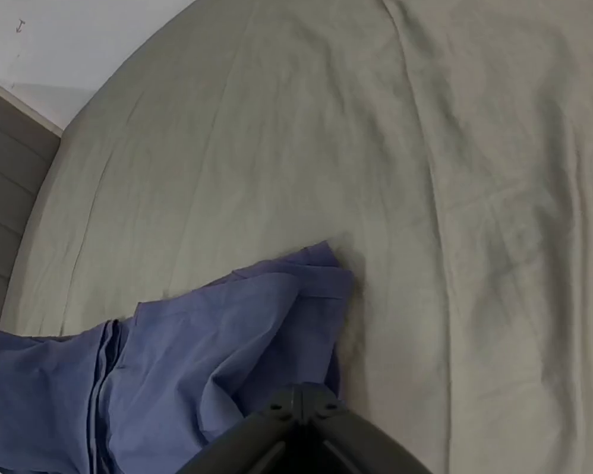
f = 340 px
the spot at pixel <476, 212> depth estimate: 18.2 cm
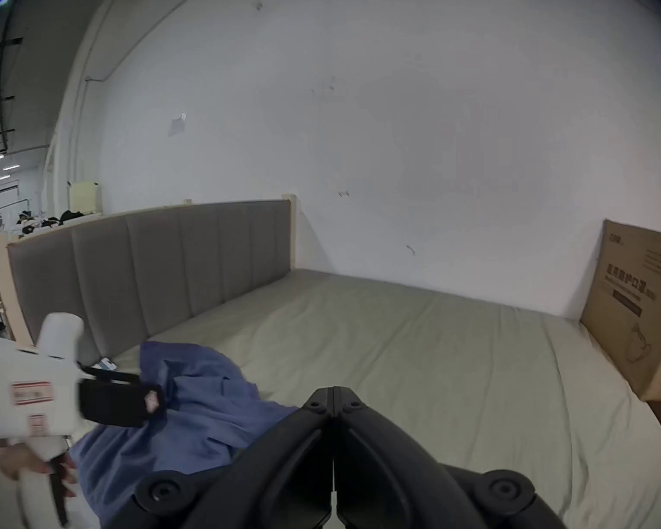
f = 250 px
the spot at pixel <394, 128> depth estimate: 97.0 cm
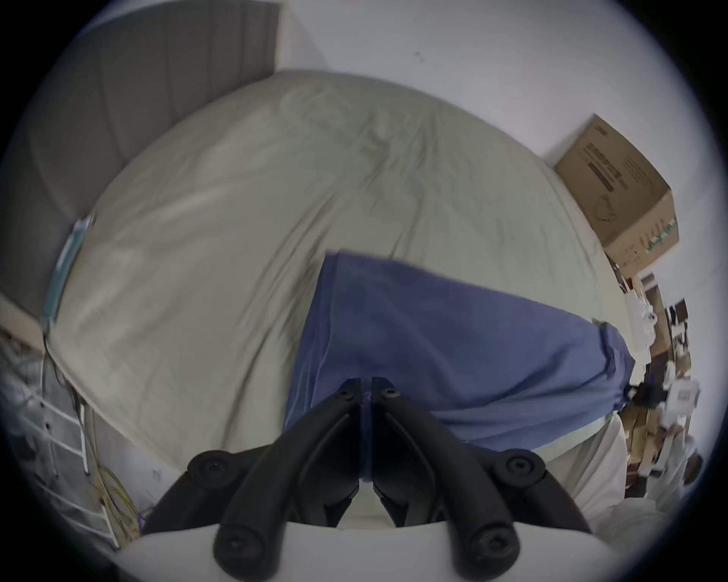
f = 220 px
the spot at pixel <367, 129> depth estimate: 29.9 cm
